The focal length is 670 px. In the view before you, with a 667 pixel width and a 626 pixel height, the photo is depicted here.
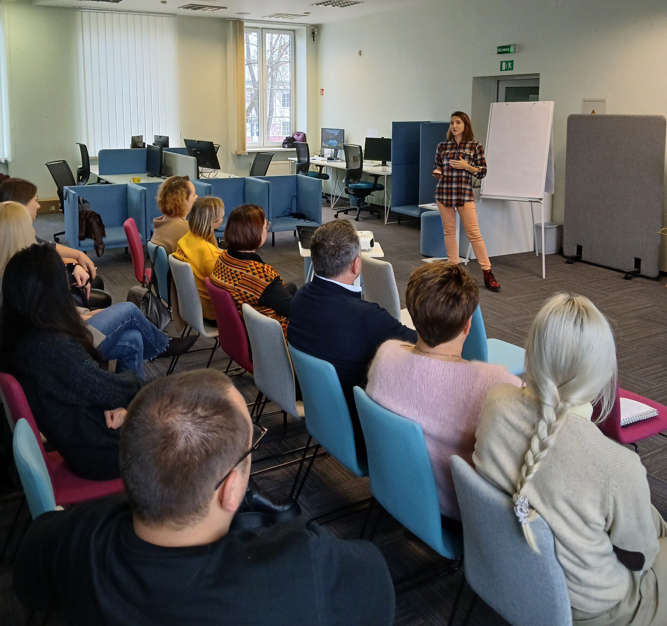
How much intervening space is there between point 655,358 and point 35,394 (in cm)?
370

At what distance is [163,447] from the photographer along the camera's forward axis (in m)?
0.95

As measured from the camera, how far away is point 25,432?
1602 mm

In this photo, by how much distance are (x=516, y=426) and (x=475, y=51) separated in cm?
767

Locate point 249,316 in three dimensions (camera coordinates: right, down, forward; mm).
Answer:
(-322, 12, 2551)

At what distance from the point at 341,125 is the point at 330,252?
30.6 feet

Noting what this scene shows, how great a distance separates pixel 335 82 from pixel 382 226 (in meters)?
3.44

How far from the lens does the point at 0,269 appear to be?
306 centimetres

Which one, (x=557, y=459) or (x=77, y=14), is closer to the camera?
(x=557, y=459)

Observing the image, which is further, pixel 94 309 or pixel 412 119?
pixel 412 119

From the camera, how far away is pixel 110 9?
982cm

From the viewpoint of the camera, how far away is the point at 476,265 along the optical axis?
692cm

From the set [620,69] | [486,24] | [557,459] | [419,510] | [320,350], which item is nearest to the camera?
[557,459]

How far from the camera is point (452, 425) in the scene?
174 cm

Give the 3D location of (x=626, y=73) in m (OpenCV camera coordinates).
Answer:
(2.82, -2.30, 6.43)

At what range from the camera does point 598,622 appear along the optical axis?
59.2 inches

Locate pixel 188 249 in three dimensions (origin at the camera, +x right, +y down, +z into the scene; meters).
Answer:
(-0.80, -0.35, 3.68)

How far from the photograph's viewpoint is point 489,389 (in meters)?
1.66

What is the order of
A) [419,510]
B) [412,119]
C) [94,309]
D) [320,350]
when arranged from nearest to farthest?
[419,510]
[320,350]
[94,309]
[412,119]

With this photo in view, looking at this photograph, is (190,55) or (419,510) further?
(190,55)

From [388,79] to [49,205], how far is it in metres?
5.48

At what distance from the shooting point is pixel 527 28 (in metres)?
7.37

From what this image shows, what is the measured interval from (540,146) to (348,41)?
213 inches
